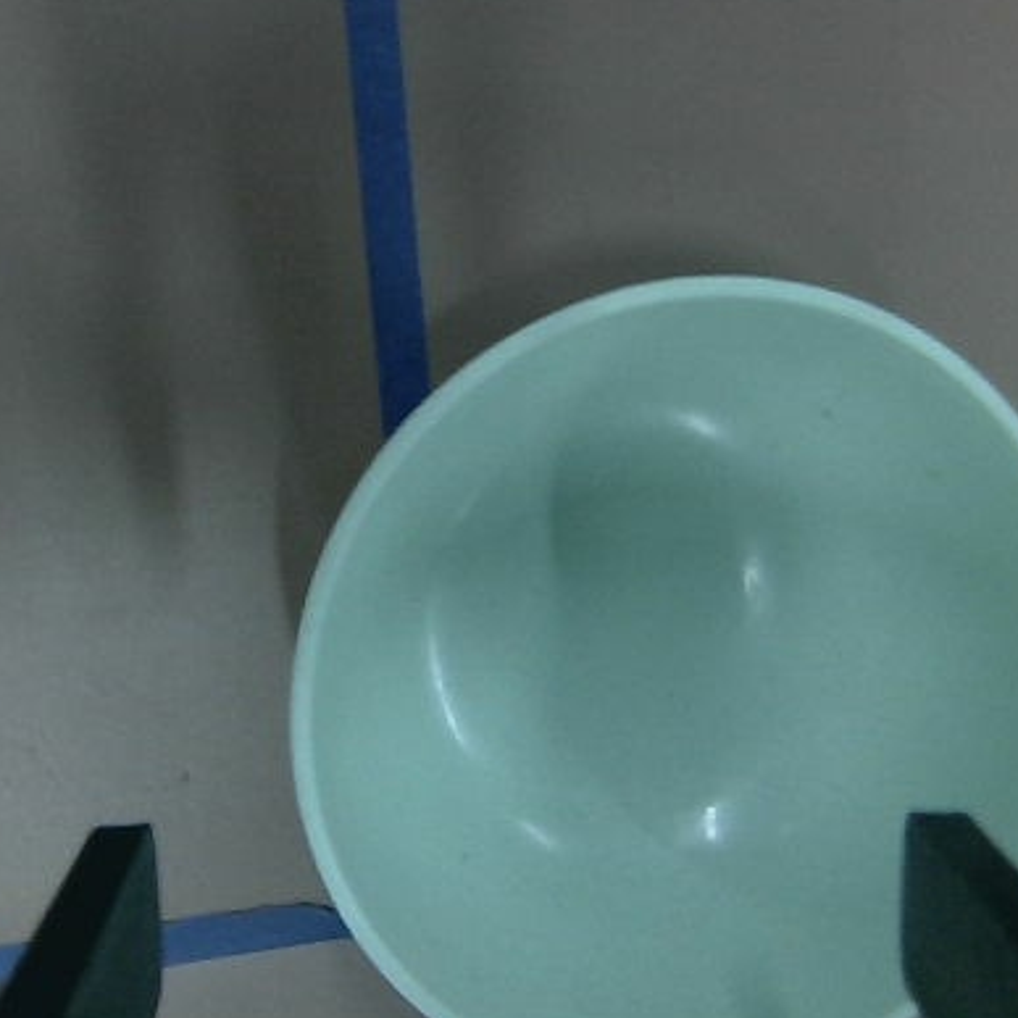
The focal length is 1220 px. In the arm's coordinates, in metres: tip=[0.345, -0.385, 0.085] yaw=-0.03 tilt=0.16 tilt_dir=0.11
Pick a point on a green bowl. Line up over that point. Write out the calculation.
Green bowl: at (711, 587)
Spot straight below the gripper: (438, 678)
Error right in the image ≈ 0.055 m
Error up in the image ≈ 0.014 m
Image right, in the arm's axes = (cos(yaw), sin(yaw)) = (cos(-0.03), sin(-0.03)) = (1.000, -0.030)
Image up, in the arm's axes = (-sin(yaw), cos(yaw)) = (0.030, 1.000)
Move = error right * image right + error up * image up = 0.055 * (1.000, -0.030) + 0.014 * (0.030, 1.000) = (0.055, 0.012) m
Goal = tip + move = (0.345, -0.385) + (0.055, 0.012) = (0.400, -0.373) m
Length of the move = sqrt(0.055^2 + 0.012^2) = 0.056 m
Lined up before the move (within 0.02 m)? 0.056 >= 0.02, so no
